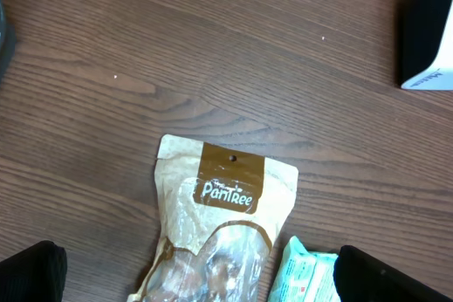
### Say how far the tool tip is from the white barcode scanner @ [439, 20]. I need it in inches. Leave out the unit.
13.5

